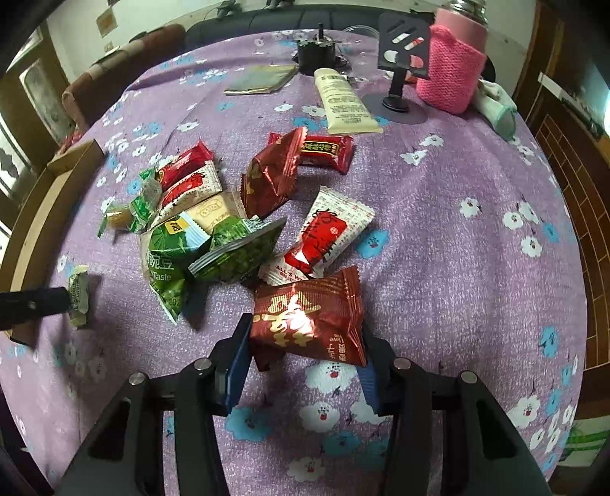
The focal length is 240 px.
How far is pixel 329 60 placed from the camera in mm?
253

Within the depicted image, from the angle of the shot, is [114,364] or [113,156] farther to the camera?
[113,156]

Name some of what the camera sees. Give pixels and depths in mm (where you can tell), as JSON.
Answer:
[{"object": "flat booklet", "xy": [263, 78], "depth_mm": 266}, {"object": "small black pot", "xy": [317, 53]}, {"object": "cream tube", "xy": [343, 103], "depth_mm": 196}, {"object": "dark red snack packet", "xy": [309, 319], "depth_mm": 92}, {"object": "pink knitted bottle", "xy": [454, 57]}, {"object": "black phone stand", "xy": [400, 69], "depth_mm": 173}]

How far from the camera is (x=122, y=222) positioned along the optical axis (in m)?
0.156

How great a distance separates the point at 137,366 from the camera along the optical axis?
0.384ft

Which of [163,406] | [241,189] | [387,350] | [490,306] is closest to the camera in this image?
[163,406]

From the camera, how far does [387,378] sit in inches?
2.68

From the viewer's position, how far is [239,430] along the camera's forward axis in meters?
0.100

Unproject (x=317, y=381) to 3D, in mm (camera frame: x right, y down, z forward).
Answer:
(8, 65, 111)

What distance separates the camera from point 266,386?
111mm

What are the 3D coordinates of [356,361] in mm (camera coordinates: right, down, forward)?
(21, 41, 84)

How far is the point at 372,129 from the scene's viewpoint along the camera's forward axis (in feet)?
0.621

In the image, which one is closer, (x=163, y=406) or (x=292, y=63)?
(x=163, y=406)

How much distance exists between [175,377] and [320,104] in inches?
10.72

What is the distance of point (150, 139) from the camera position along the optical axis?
0.226m

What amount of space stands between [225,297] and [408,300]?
108 mm

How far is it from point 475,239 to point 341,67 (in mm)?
317

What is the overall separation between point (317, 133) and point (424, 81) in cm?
17.9
